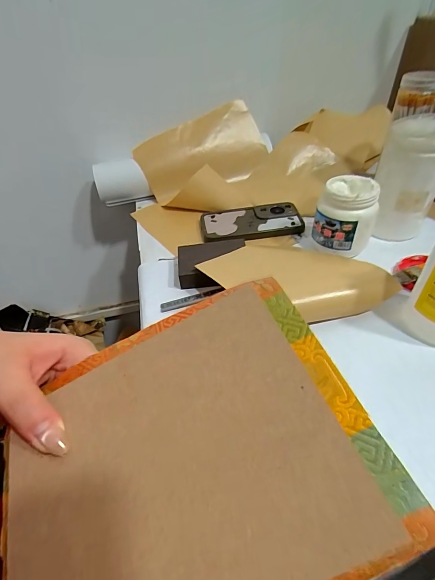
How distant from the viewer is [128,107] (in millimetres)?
503

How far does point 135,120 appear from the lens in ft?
1.787

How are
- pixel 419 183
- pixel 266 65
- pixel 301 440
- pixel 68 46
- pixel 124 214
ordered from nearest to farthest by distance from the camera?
pixel 301 440
pixel 68 46
pixel 419 183
pixel 266 65
pixel 124 214

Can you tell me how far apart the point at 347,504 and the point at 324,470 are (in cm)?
1.3

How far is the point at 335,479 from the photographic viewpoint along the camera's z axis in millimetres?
117

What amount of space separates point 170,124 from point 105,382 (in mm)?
571

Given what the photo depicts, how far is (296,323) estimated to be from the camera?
0.169 m

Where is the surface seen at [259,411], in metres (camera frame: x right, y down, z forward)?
(0.018, 0.054, 0.138)

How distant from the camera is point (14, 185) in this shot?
63.2 cm

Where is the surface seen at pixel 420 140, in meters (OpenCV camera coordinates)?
(0.244, -0.178, 0.404)

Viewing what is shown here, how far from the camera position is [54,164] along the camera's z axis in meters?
0.589

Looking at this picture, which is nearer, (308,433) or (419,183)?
(308,433)

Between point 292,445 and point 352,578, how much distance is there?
0.046m

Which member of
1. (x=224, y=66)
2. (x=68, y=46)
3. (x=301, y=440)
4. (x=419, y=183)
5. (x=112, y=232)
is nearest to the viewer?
(x=301, y=440)

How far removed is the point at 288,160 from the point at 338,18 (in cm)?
30.4

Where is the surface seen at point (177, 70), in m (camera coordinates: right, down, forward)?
(-0.056, -0.302, 0.460)

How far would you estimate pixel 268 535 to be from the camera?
4.52 inches

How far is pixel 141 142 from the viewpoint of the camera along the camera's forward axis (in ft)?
2.033

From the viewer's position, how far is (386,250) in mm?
480

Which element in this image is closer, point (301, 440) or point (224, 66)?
point (301, 440)

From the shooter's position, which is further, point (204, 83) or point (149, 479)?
point (204, 83)

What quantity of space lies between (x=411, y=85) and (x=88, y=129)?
484 mm

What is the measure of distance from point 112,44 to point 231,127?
12.85 inches
